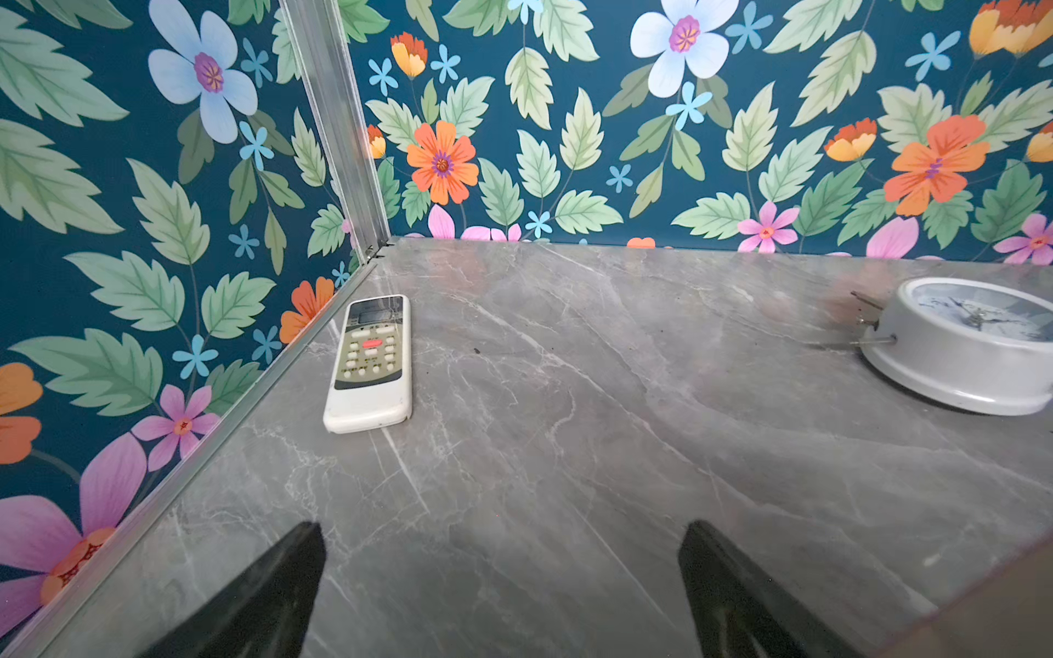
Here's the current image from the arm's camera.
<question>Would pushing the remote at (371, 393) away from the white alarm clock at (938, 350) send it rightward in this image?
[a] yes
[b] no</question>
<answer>b</answer>
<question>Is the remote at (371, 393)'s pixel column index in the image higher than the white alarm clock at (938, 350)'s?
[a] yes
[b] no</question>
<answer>b</answer>
